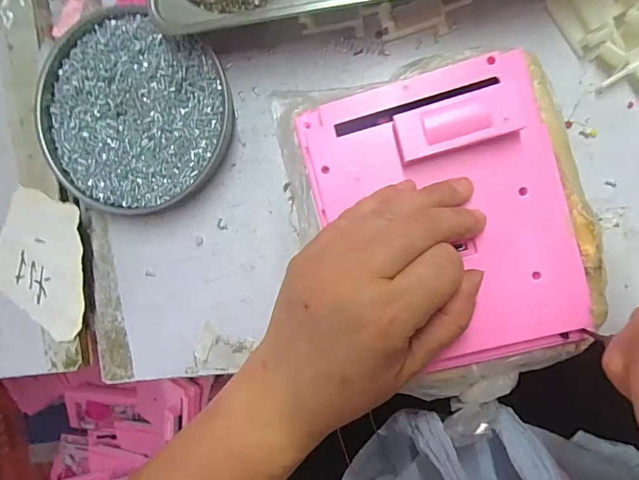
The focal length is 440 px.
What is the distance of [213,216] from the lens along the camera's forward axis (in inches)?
12.45

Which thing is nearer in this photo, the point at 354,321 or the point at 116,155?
the point at 354,321

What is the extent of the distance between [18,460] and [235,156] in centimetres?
118.0

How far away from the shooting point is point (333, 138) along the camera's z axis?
0.24 meters

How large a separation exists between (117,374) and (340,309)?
0.752 feet

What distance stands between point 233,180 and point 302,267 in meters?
0.13

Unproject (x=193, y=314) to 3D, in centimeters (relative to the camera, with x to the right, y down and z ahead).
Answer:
(-9.2, 5.4, 31.9)

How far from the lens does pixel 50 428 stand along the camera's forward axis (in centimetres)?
110.2

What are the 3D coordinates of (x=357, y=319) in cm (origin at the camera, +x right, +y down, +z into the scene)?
(1.6, 3.3, 18.1)

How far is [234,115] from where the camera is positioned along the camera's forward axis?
0.31 metres

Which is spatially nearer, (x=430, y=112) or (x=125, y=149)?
(x=430, y=112)

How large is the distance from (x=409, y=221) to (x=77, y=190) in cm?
23.8

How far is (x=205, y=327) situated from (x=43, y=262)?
12.7cm

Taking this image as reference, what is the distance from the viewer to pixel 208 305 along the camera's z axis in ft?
1.04

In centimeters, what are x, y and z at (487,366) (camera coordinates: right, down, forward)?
(9.7, 7.3, 25.3)

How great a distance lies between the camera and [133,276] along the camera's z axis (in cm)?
32.5

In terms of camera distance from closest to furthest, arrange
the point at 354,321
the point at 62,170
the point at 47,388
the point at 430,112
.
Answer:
the point at 354,321, the point at 430,112, the point at 62,170, the point at 47,388

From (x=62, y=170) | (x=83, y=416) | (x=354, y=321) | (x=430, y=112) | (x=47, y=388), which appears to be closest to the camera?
(x=354, y=321)

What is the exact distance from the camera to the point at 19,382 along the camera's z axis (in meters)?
0.98

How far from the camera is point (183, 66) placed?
0.30m

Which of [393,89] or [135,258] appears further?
[135,258]

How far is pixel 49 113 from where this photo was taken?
0.31 meters

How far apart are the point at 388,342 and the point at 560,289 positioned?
4.28 inches
